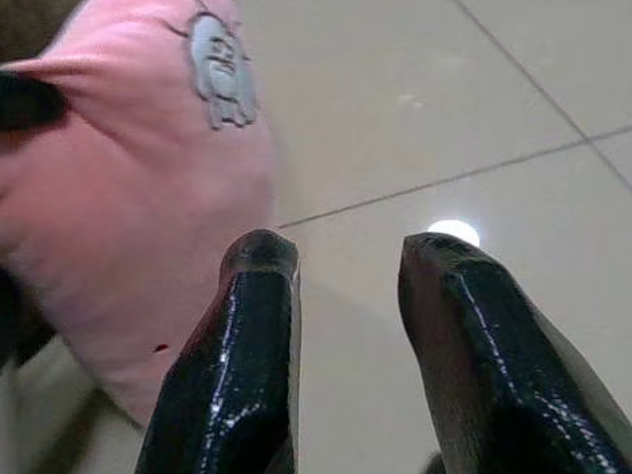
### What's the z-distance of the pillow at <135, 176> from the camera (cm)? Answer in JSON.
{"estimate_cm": 33}

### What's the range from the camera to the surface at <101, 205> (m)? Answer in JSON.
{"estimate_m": 0.32}

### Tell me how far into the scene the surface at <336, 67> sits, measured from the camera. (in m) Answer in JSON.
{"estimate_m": 0.81}

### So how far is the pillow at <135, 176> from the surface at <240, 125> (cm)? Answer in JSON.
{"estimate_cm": 9}

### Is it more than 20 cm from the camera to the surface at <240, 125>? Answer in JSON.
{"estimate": true}

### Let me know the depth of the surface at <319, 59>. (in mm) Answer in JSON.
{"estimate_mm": 824}

